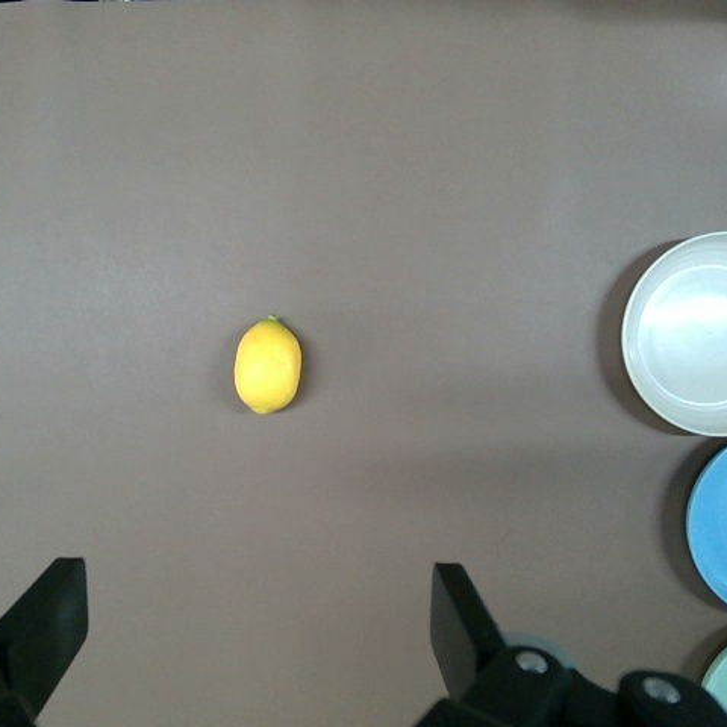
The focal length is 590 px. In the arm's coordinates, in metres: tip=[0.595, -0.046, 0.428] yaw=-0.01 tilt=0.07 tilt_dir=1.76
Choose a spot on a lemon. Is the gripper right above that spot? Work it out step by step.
Lemon: pixel (270, 355)
Going straight down, the gripper lands at: (294, 424)
Error right in the image ~ -0.020 m
Error up in the image ~ 0.071 m
Image right, in the arm's axes = (cos(yaw), sin(yaw)) = (cos(-0.01), sin(-0.01)) = (1.000, -0.010)
Image up, in the arm's axes = (-sin(yaw), cos(yaw)) = (0.010, 1.000)
Move = error right * image right + error up * image up = -0.020 * (1.000, -0.010) + 0.071 * (0.010, 1.000) = (-0.019, 0.071) m
Goal = tip + move = (0.595, -0.046) + (-0.019, 0.071) = (0.576, 0.025) m
Distance to move = sqrt((-0.019)**2 + 0.071**2) = 0.073 m
Lined up (within 0.02 m)? 0.073 >= 0.02, so no
